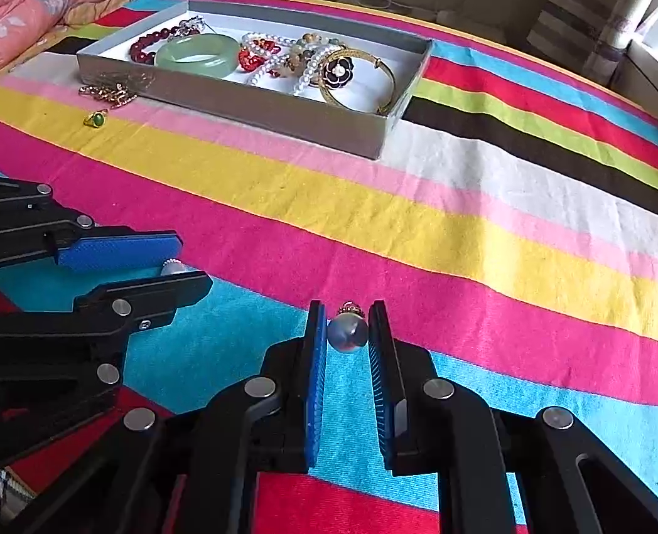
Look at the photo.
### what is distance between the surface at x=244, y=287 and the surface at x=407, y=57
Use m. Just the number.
0.277

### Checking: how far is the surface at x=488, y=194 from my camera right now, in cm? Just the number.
22.1

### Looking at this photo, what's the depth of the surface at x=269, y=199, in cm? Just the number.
20.8

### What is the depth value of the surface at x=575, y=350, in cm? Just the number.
16.2

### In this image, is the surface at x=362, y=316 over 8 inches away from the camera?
Nope

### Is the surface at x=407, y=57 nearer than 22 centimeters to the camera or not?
Nope

